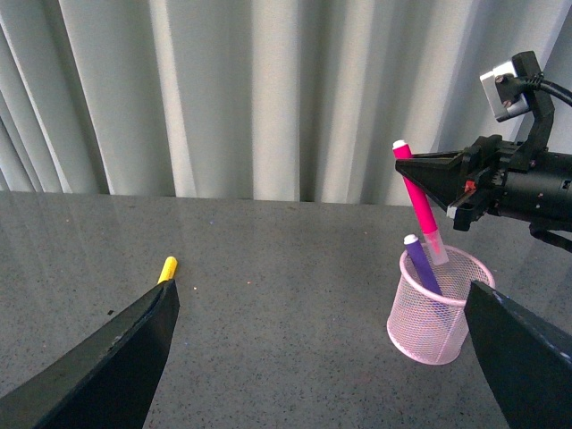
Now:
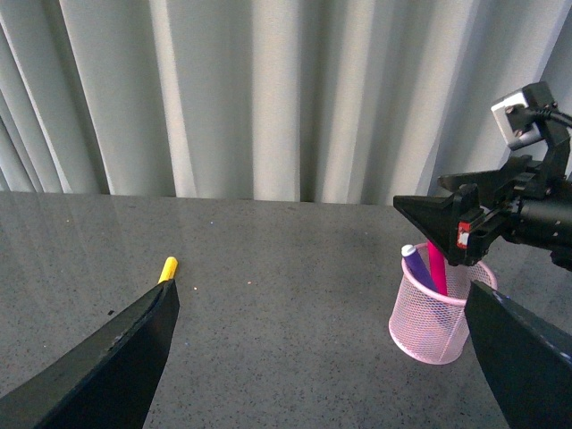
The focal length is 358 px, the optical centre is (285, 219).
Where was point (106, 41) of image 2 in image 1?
[106, 41]
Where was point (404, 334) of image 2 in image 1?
[402, 334]
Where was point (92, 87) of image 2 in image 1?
[92, 87]
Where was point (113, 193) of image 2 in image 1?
[112, 193]
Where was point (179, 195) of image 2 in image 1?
[178, 195]
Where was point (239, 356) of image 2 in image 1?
[239, 355]
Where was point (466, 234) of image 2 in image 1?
moved
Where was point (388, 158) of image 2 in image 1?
[388, 158]
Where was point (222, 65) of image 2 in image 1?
[221, 65]
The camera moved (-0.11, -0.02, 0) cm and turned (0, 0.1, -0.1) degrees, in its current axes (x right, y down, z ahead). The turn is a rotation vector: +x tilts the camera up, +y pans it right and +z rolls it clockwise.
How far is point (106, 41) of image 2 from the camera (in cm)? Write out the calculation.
Same point in image 1: (106, 41)
Lens distortion: small
Without the rotation = (106, 41) rotated by (0, -0.1, 0.1) degrees = (106, 41)
Parallax in x = 106 - 106 = 0 px, too small to triangulate
Depth ≈ 52.6 cm
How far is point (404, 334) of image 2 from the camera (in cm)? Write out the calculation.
Same point in image 1: (402, 334)
Lens distortion: small
Without the rotation = (402, 334) rotated by (0, -0.1, 0.1) degrees = (401, 334)
Parallax in x = 401 - 404 = -3 px, too small to triangulate
Depth ≈ 37.7 cm
